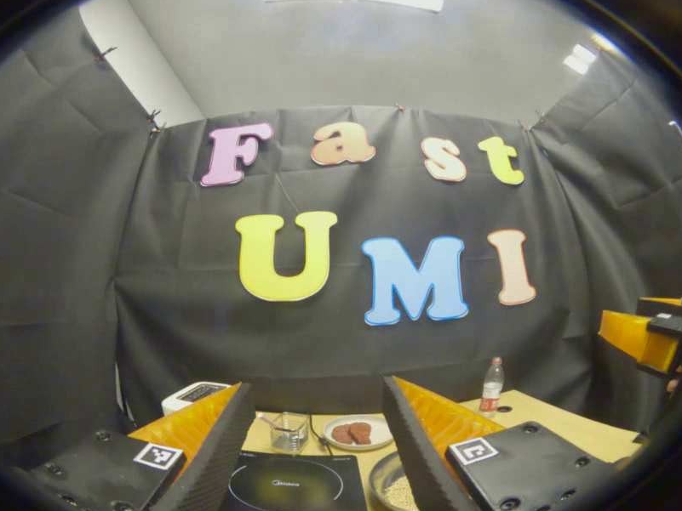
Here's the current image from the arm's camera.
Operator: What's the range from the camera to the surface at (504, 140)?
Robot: The camera sees the surface at (504, 140) at a depth of 45.5 inches.
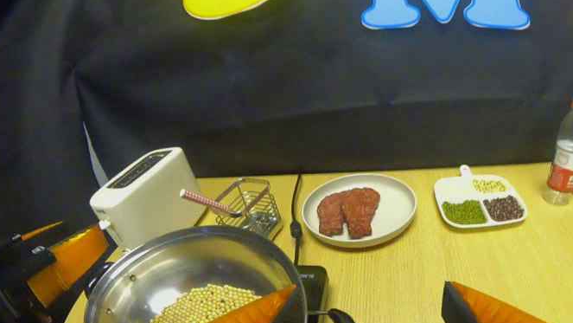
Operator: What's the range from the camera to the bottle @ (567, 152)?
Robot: The camera sees the bottle @ (567, 152) at a depth of 11.0 inches.
